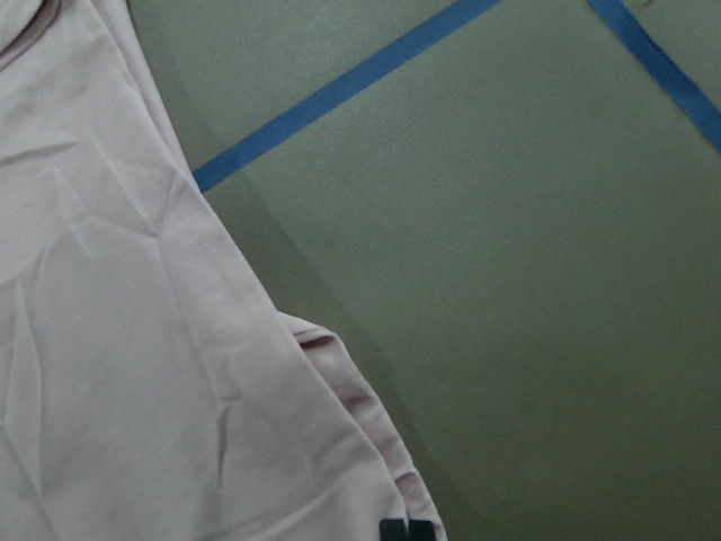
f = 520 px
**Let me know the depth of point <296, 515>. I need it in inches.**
6.6 inches

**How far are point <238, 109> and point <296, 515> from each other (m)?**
0.148 metres

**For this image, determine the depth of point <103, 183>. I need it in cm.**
19.6 centimetres

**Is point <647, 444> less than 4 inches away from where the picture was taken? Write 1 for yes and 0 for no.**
0

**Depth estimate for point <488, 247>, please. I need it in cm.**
18.0 centimetres

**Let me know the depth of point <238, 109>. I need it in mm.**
202 millimetres

